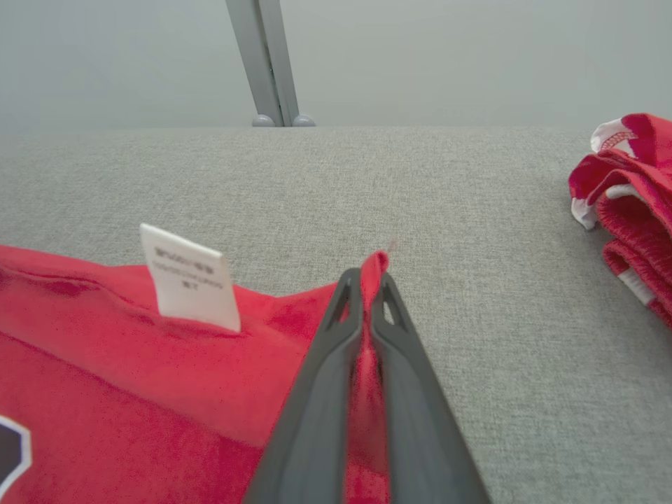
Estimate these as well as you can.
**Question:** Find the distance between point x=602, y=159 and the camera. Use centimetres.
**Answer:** 18 cm

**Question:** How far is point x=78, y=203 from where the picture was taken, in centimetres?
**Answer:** 25 cm

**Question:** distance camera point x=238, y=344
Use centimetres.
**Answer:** 14 cm

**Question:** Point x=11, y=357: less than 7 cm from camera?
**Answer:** nope

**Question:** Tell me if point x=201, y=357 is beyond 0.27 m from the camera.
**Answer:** nope

